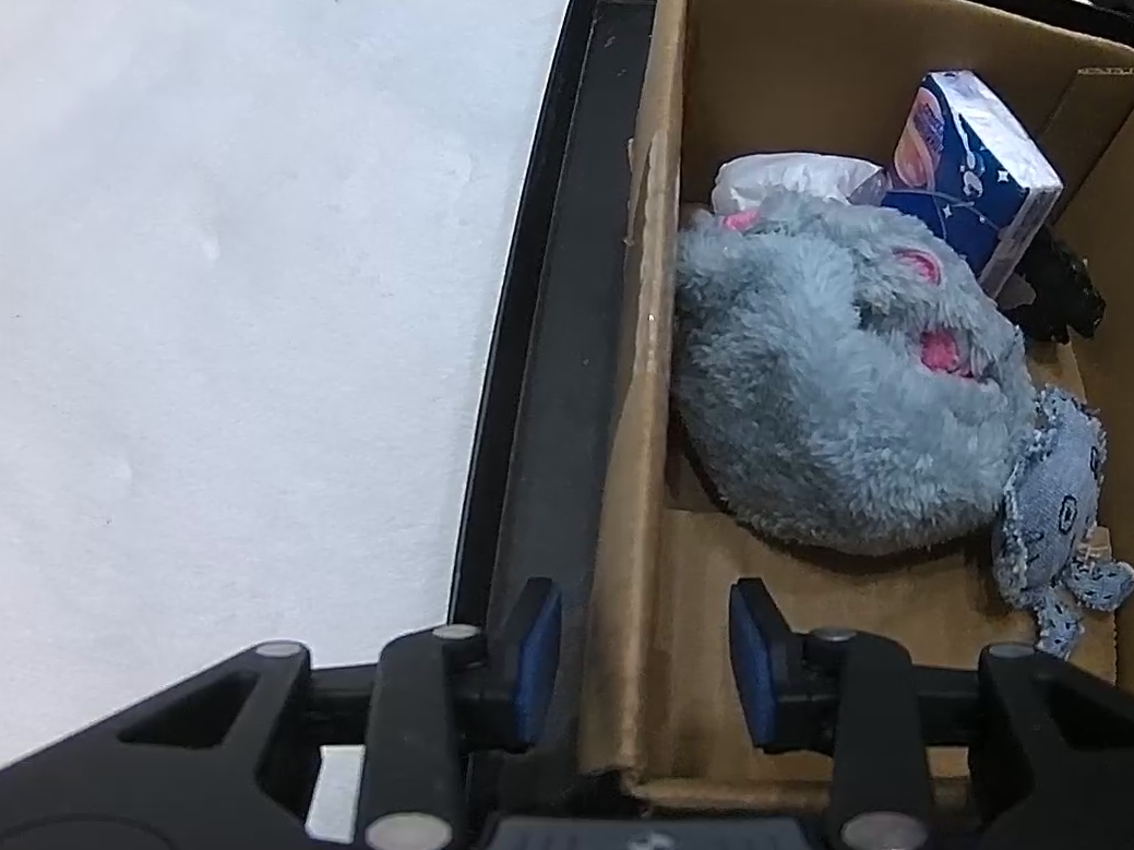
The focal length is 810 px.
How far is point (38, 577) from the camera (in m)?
0.208
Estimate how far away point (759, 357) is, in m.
0.184
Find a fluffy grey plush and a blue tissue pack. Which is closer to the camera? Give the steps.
Fluffy grey plush: pixel (854, 392), depth ≈ 17.1 cm
Blue tissue pack: pixel (969, 170), depth ≈ 20.2 cm
Depths: 17.1 < 20.2
Closer to the camera: fluffy grey plush
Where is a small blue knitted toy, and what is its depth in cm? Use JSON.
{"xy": [1053, 491], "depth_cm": 18.6}
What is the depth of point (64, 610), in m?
0.203
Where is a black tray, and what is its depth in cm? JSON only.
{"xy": [533, 470], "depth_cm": 23.3}
